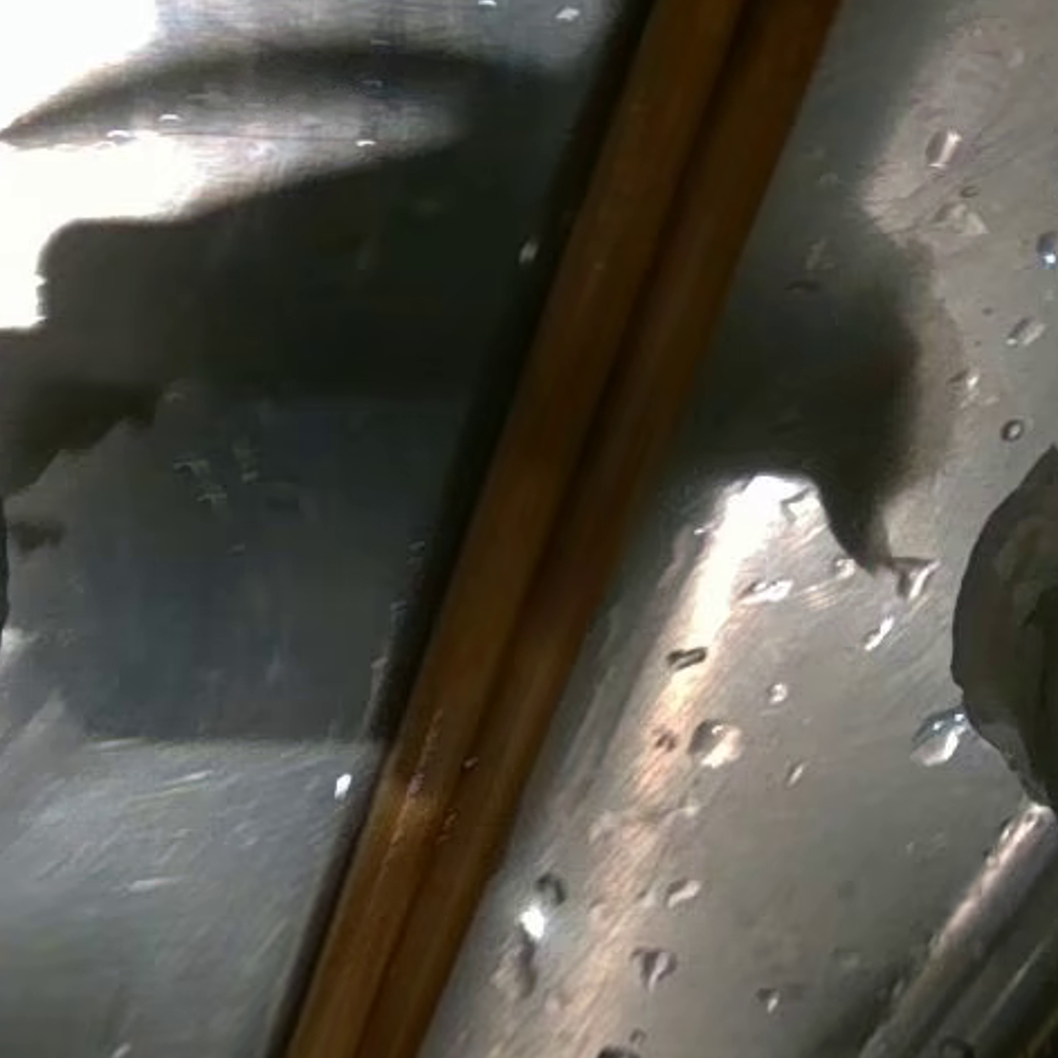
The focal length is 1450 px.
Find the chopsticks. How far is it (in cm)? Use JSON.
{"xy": [551, 580], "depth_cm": 15.8}
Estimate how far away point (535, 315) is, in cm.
15.0
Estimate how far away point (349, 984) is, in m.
0.176
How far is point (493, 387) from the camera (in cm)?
15.4
